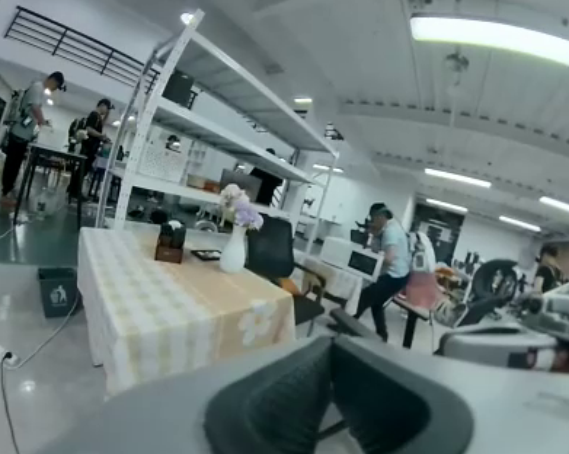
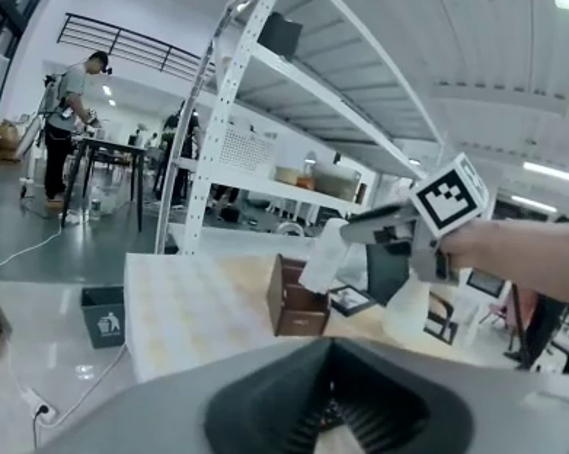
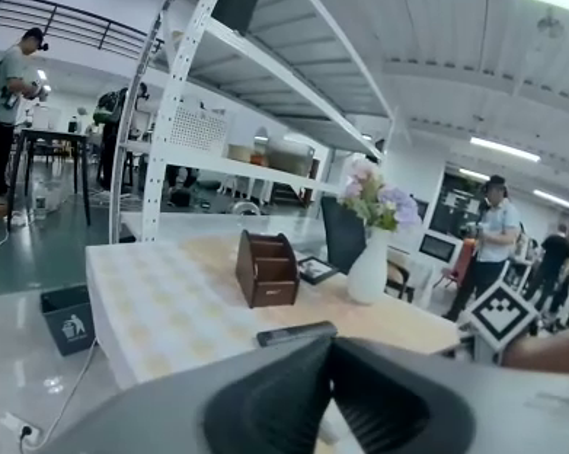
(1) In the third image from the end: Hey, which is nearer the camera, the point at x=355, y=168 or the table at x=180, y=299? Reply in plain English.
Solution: Closer: the table at x=180, y=299
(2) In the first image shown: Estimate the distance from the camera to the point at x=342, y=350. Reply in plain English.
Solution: It's 9.4 cm away.
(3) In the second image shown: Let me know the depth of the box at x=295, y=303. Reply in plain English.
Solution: The camera is 44.2 cm from the box at x=295, y=303.
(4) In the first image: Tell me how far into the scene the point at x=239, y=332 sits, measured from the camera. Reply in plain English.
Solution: Estimated at 66.0 cm.
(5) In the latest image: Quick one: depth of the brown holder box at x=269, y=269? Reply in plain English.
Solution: About 47.7 cm from the camera.
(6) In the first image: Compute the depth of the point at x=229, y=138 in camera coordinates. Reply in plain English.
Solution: Looks like 139.7 cm.
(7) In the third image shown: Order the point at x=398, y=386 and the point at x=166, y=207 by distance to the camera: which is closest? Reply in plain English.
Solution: The point at x=398, y=386 is closest.
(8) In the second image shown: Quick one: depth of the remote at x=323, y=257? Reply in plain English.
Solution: Roughly 34.6 cm from the viewpoint.
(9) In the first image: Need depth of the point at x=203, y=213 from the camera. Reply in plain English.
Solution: I'd estimate 458.8 cm.
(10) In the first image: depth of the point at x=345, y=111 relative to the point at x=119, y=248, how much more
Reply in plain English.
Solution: Roughly 221.4 cm farther from the camera.
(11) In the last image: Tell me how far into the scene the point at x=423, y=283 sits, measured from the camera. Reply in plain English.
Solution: Depth: 150.8 cm.
